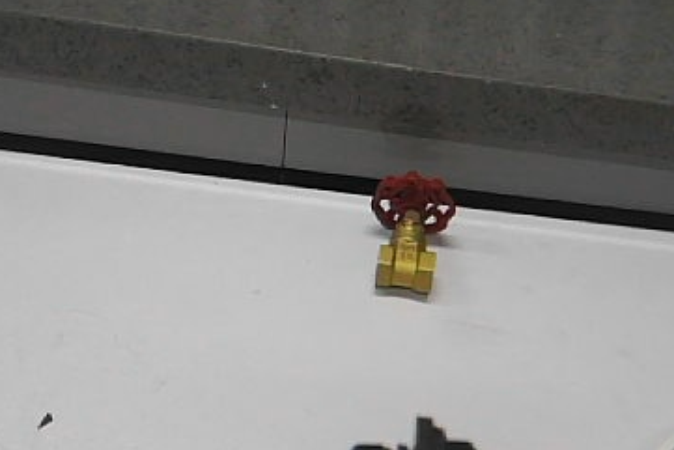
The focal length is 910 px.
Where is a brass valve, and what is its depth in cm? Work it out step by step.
Position in the image: (404, 260)
Opposite edges: (383, 246), (435, 254)
Size in the image = sqrt((435 - 383)**2 + (254 - 246)**2) = 53 px
True size ~ 3.1 cm
Depth = focal length * true size / size in the image = 910 * 3.1 / 53 = 53.2 cm
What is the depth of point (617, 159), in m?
0.598
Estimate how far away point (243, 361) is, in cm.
47.7
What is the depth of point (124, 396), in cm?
44.7
